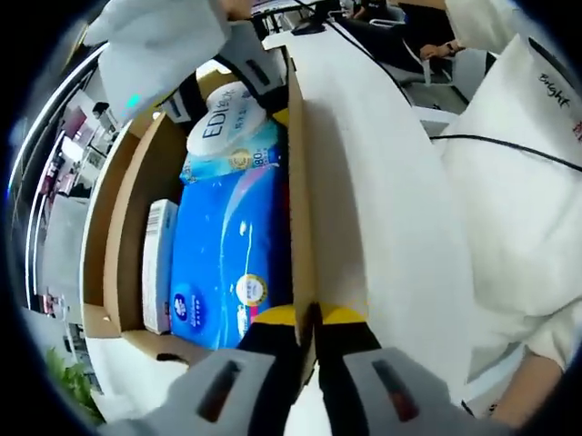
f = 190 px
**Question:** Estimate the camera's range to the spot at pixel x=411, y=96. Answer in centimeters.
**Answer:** The camera is 96.1 cm from the spot at pixel x=411, y=96.

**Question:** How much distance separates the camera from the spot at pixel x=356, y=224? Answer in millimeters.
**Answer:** 167 mm, roughly.

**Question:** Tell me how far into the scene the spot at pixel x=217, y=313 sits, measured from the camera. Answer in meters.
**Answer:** I'd estimate 0.102 m.

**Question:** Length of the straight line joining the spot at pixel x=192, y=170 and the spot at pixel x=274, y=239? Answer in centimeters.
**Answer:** approx 9.9 cm

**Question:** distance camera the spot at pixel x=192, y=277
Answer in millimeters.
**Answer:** It's 114 mm away.

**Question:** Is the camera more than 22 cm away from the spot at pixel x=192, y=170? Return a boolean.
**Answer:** False

